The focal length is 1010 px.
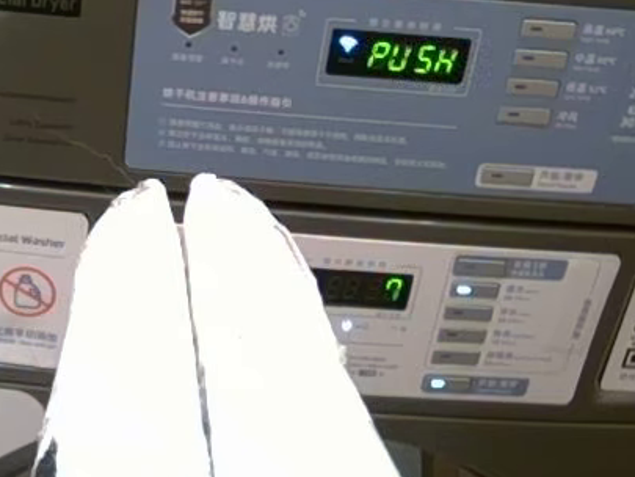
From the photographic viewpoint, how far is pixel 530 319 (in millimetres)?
614

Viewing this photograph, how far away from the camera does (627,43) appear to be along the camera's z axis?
54.0 centimetres

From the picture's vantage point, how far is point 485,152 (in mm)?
554

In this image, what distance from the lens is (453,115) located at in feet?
1.774

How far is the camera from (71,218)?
0.537 meters

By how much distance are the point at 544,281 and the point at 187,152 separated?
215 mm

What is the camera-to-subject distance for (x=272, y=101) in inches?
20.50

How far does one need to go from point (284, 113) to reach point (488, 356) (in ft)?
0.649

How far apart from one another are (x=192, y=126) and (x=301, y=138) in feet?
0.185

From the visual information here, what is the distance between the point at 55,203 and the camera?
532mm

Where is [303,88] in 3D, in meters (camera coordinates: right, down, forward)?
(-0.009, -0.075, 0.521)

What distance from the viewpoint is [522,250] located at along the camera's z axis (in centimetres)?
58.9

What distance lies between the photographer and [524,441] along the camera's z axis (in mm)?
662

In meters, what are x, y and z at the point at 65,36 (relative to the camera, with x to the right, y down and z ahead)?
(-0.125, -0.100, 0.492)

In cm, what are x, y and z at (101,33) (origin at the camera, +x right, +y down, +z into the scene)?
(-10.7, -10.1, 49.3)

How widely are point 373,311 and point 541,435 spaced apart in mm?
150

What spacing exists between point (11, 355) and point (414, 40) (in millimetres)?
282
